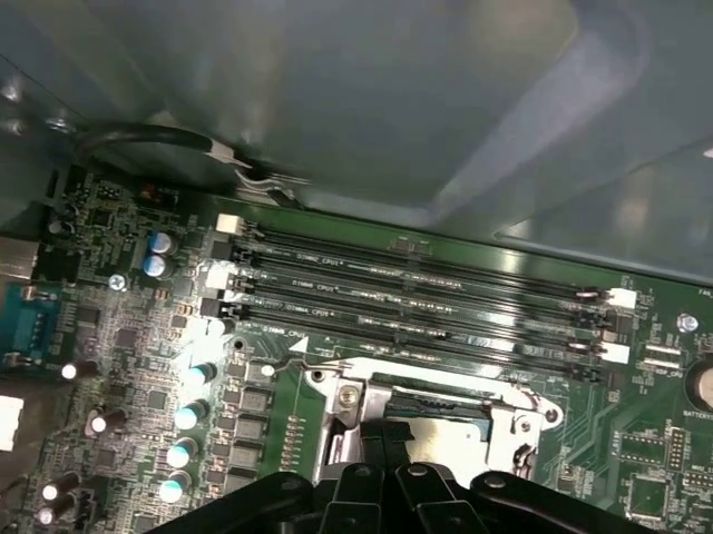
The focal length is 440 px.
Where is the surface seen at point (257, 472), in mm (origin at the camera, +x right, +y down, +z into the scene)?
(-37, 76, 168)

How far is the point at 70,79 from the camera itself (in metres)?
0.097

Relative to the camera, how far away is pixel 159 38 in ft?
0.263

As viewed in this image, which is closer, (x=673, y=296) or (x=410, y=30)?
(x=410, y=30)

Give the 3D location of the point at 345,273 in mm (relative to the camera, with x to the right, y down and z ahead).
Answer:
(-3, 0, 171)

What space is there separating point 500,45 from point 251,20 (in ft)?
0.129

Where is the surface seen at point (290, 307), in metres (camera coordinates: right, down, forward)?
(-0.025, 0.014, 0.171)

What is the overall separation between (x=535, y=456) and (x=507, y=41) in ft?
0.509

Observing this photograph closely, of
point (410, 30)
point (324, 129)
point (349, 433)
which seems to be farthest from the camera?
point (349, 433)

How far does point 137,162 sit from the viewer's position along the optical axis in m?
0.142

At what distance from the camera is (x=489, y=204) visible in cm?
13.2

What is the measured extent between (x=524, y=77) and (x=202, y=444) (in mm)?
161

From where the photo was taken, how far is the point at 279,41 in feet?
0.246

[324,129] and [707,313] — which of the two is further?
[707,313]

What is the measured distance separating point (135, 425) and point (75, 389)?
0.086 ft

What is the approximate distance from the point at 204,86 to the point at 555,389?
0.165m

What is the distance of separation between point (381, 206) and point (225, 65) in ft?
0.303

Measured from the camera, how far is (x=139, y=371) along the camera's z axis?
16.7 centimetres

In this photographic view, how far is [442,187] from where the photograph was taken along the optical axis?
5.23 inches

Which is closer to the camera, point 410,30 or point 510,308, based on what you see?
point 410,30

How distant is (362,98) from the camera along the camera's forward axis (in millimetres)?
89

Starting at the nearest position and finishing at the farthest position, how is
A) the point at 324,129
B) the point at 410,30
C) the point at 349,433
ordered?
the point at 410,30, the point at 324,129, the point at 349,433

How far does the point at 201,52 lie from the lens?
83 millimetres
